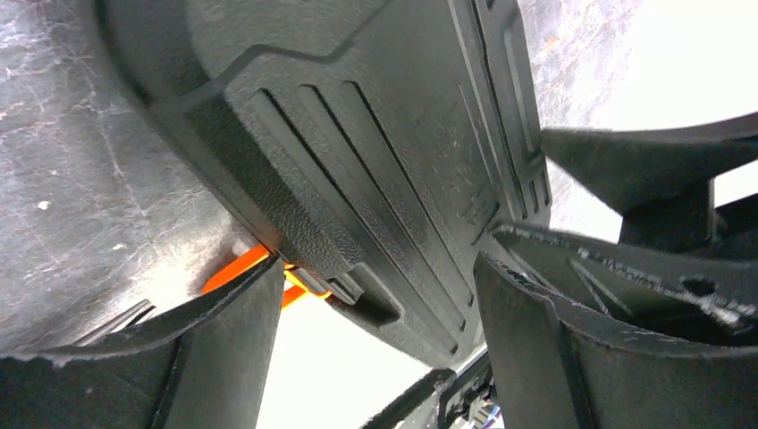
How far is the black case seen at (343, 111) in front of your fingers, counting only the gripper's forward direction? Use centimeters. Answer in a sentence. The remaining forward travel before the fingers are even with the black case seen at (343, 111) is 1.5 cm.
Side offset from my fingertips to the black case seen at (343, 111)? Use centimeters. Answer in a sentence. The left/right displacement of the black case seen at (343, 111) relative to the tool tip is 1.0 cm to the left.
